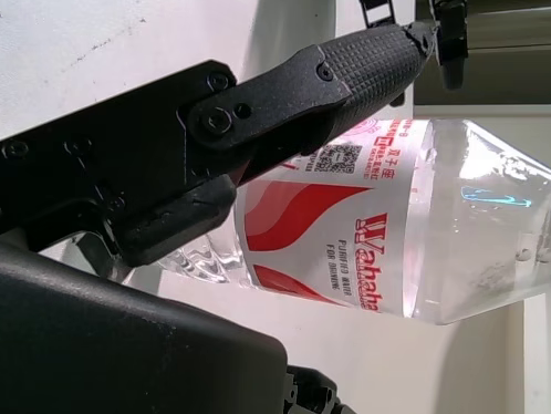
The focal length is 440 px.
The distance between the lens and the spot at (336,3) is 0.410 m.
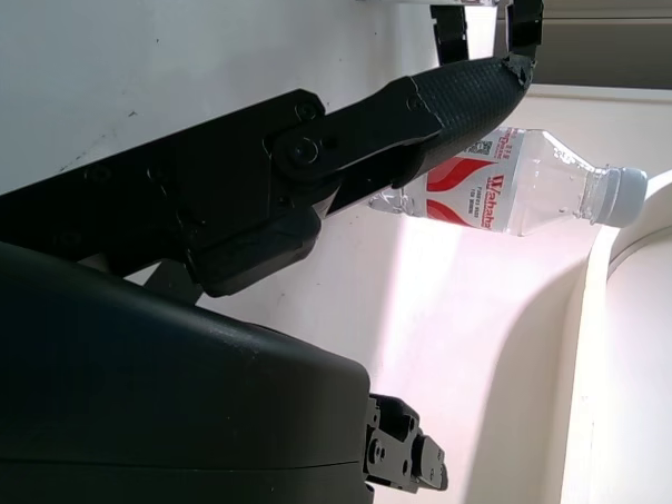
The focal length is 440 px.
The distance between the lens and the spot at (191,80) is 0.157 m.
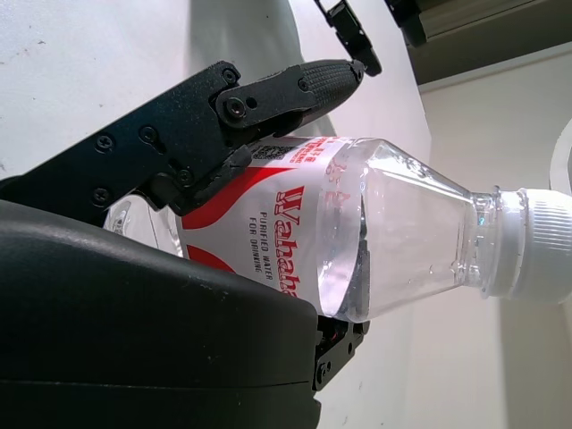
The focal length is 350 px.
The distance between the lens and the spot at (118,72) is 0.197 m.
